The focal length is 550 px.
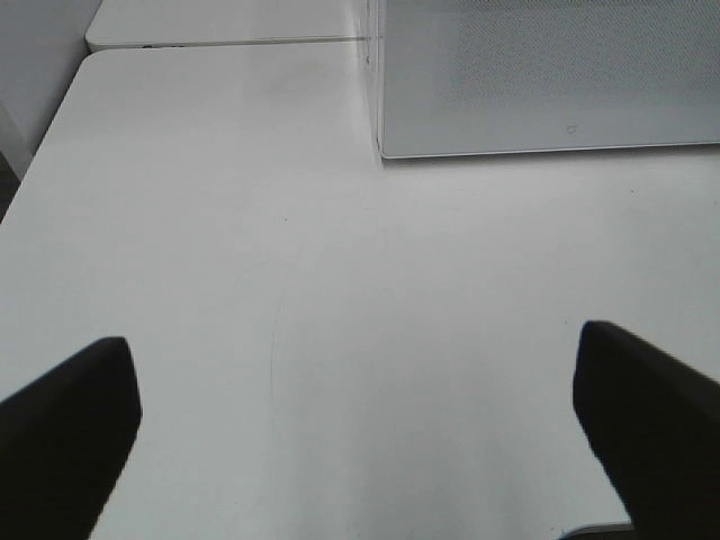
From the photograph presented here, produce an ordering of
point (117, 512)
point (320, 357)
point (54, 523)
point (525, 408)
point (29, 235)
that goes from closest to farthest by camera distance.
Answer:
point (54, 523), point (117, 512), point (525, 408), point (320, 357), point (29, 235)

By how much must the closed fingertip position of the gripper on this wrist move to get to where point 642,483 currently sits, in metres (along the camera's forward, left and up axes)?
(-0.021, -0.051, -0.010)

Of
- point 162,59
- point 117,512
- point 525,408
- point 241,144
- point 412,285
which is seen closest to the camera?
point 117,512

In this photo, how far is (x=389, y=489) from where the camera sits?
344mm

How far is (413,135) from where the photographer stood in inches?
20.31

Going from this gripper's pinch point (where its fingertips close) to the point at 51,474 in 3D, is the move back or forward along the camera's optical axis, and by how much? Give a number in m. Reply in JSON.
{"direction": "back", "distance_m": 0.031}

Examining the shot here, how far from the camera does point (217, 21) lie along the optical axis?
0.762 metres

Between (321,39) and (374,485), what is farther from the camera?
(321,39)

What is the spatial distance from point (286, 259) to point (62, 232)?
207 mm

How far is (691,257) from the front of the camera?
1.517 feet

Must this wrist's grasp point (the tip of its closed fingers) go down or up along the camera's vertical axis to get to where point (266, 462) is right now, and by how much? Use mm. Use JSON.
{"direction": "down", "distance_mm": 107}

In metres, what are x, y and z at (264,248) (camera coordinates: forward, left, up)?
(0.481, 0.081, -0.002)

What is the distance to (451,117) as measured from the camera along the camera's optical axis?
50.7cm

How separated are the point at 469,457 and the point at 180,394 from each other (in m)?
0.201

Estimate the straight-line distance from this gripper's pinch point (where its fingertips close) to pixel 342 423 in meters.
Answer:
0.268

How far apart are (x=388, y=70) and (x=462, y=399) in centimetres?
27.1

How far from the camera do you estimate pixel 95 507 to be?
0.341 ft

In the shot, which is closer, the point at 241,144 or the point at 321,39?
the point at 241,144

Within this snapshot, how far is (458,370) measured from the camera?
398 millimetres

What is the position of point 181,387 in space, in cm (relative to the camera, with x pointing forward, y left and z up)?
(39.4, 12.4, -10.0)

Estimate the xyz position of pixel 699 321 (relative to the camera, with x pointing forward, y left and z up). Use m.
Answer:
(0.421, -0.256, -0.057)

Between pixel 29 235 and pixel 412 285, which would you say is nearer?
pixel 412 285

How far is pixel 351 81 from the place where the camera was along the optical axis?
2.153 ft

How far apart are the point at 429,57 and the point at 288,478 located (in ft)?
1.100

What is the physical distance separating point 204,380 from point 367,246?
17.2 centimetres

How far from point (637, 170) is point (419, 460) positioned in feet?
1.172

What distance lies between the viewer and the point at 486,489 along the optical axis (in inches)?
13.51
